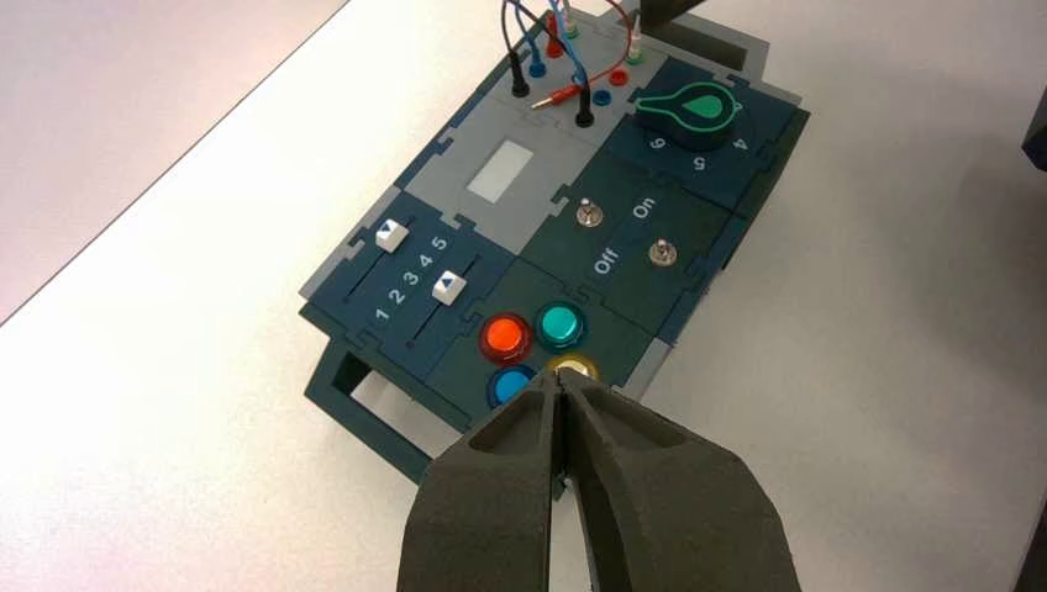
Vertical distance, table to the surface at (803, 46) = 0.0 in
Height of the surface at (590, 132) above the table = 3.4 in
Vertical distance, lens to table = 15.4 in
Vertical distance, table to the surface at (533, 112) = 3.4 in
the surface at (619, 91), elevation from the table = 3.4 in
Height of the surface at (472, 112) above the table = 3.4 in
